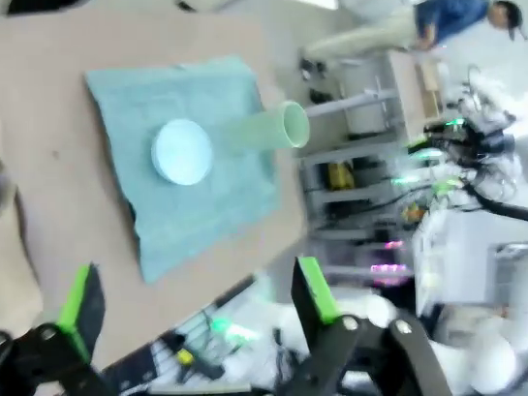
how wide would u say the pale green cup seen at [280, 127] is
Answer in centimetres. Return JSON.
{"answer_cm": 7.1}
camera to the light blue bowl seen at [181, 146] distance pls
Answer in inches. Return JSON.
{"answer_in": 23.5}
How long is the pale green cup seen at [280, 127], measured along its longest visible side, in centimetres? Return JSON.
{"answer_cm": 18.0}
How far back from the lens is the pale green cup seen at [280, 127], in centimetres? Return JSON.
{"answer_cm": 62.2}
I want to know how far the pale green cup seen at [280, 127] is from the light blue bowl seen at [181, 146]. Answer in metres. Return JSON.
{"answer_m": 0.179}
